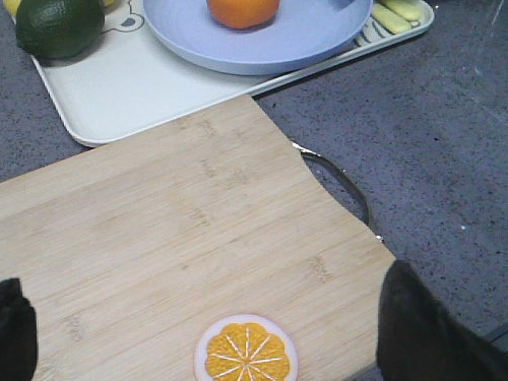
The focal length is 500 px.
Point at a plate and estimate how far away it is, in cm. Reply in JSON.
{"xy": [316, 22], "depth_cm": 51.1}
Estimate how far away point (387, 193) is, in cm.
37.5
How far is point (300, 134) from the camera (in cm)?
41.7
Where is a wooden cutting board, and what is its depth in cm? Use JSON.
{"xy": [192, 223], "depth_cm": 34.4}
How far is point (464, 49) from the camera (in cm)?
48.0
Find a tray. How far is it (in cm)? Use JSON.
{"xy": [129, 86], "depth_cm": 45.8}
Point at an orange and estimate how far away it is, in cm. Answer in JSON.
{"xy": [240, 9], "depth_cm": 46.6}
